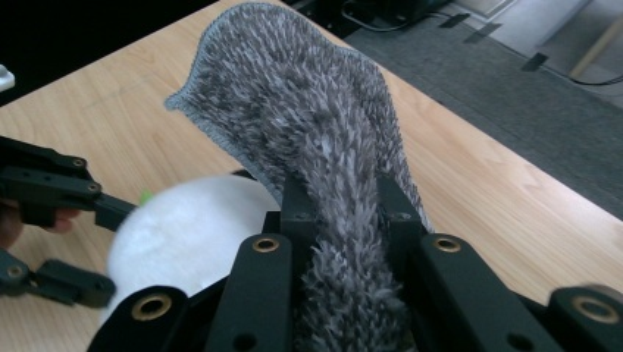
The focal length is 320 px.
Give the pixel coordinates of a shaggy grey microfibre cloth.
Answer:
(294,110)

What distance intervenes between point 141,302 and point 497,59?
154.4cm

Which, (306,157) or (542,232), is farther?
(542,232)

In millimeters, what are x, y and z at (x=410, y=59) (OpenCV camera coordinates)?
(410, -478, 1307)

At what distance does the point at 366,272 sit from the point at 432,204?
0.745ft

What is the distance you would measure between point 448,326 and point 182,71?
1.315 ft

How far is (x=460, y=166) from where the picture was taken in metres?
0.30

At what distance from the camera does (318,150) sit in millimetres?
87

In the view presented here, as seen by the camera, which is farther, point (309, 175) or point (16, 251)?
point (16, 251)

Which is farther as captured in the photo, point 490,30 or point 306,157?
point 490,30

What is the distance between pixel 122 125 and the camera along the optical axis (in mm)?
343

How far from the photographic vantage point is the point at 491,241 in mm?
262

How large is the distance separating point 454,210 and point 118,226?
10.33 inches

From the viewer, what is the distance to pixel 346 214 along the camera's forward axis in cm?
7.9

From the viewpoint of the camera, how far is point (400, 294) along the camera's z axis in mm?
76

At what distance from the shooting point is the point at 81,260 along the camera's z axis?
10.55 inches

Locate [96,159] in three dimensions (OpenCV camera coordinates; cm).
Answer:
(-21.7, -1.7, 32.1)

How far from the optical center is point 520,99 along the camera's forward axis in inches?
46.31
